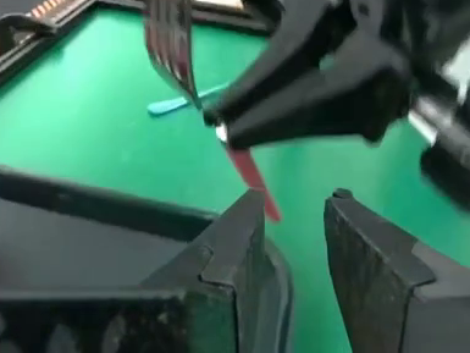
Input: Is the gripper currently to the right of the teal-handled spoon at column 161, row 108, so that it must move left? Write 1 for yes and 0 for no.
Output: 1
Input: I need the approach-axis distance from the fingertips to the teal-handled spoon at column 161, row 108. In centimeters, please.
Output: 36.9 cm.
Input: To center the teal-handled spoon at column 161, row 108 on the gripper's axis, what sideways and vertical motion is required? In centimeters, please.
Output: Left by 13.0 cm and down by 7.6 cm.
